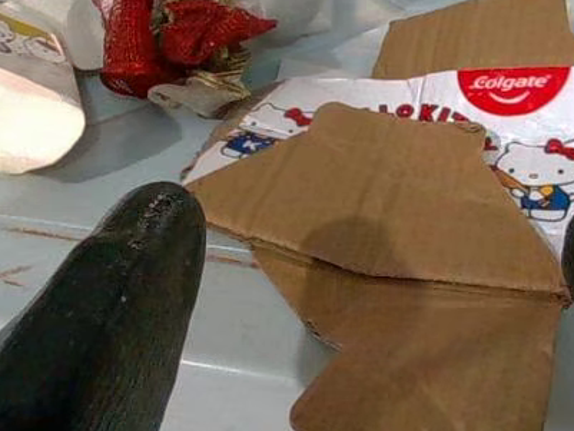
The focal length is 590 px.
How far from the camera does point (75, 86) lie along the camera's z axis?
7.72 inches

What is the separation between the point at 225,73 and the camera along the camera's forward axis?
0.21 meters

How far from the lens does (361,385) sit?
0.11 metres

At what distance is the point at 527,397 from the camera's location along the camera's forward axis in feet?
0.33

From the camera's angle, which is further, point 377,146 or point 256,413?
point 377,146

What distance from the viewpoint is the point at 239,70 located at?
21.7 centimetres

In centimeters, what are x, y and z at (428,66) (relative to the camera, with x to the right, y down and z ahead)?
(5.0, -5.3, 19.9)

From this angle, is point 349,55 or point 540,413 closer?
point 540,413

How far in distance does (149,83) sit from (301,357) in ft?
0.41

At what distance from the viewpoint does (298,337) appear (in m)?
0.13

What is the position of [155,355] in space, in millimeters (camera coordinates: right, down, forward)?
(-17, 18, 79)

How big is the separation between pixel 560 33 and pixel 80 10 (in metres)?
0.19

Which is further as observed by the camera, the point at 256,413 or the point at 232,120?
the point at 232,120

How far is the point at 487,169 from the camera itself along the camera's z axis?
0.15m

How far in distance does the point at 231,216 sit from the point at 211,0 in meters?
0.10

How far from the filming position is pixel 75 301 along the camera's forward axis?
0.07m

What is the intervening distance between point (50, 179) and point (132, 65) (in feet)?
0.16
